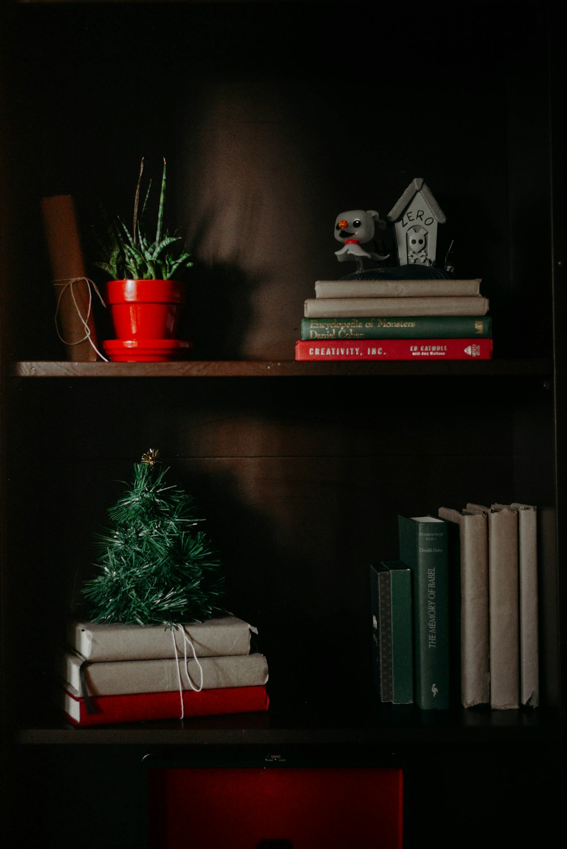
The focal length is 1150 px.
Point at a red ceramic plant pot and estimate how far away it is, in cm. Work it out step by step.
Location: (145, 308)
Opposite edges: (109, 308), (182, 306)
Span in the image = sqrt((182 - 109)**2 + (308 - 306)**2) = 73 px
True span ~ 8.8 cm
Depth = focal length * true span / span in the image = 1150 * 8.8 / 73 = 138.6 cm
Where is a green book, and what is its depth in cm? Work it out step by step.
Location: (428, 605)
Opposite edges: (422, 517), (435, 709)
Span in the image = sqrt((435 - 422)**2 + (709 - 517)**2) = 192 px
True span ~ 22.7 cm
Depth = focal length * true span / span in the image = 1150 * 22.7 / 192 = 136.0 cm
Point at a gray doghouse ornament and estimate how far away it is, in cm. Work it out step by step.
Location: (416, 224)
Opposite edges: (416, 264), (417, 177)
Span in the image = sqrt((417 - 416)**2 + (264 - 177)**2) = 87 px
True span ~ 11.1 cm
Depth = focal length * true span / span in the image = 1150 * 11.1 / 87 = 146.7 cm
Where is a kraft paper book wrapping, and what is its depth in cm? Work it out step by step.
Location: (160, 674)
Opposite edges: (59, 676), (267, 671)
Span in the image = sqrt((267 - 59)**2 + (676 - 671)**2) = 208 px
True span ~ 24.0 cm
Depth = focal length * true span / span in the image = 1150 * 24.0 / 208 = 132.7 cm
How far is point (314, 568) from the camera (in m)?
1.535
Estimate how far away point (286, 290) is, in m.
1.539
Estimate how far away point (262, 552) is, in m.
1.534
